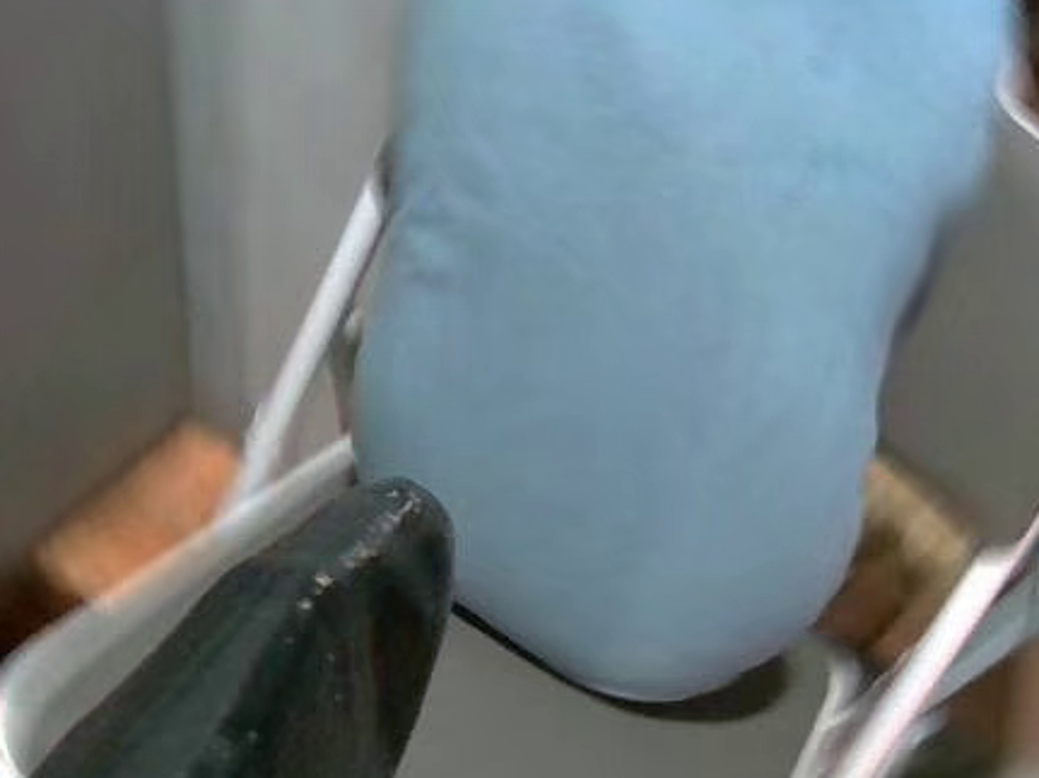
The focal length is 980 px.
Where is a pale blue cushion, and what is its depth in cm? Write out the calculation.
Location: (664, 261)
Endpoints: (388, 233), (897, 316)
Size in pixels = √((897 − 388)² + (316 − 233)²) = 516 px
Actual size ≈ 25.2 cm
Distance = focal length × actual size / size in pixels = 980 × 25.2 / 516 = 47.9 cm
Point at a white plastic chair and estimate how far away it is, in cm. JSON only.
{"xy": [955, 456], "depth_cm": 49.4}
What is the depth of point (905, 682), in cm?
52.2
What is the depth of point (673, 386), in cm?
46.0
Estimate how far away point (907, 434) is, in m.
0.490
